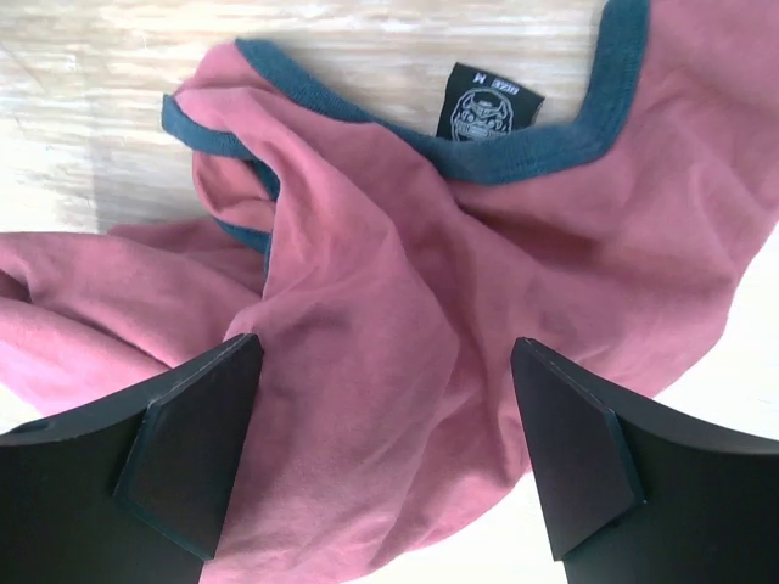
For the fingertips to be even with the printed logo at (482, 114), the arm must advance 89 mm.
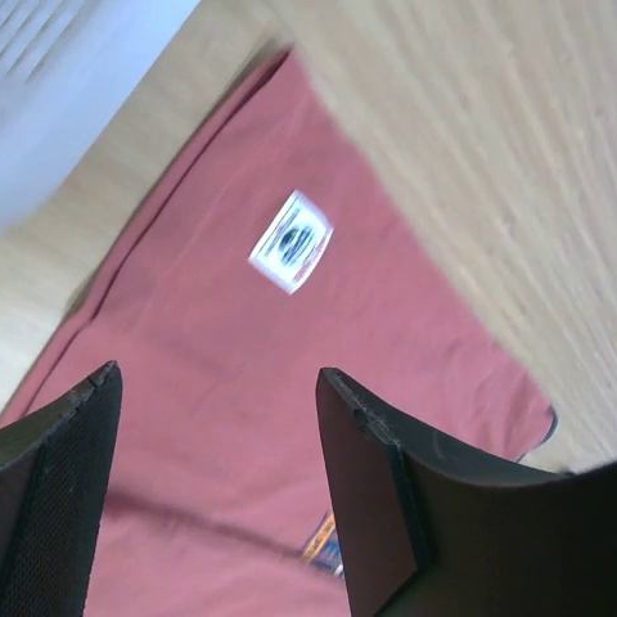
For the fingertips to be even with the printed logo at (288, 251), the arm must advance 116 mm.
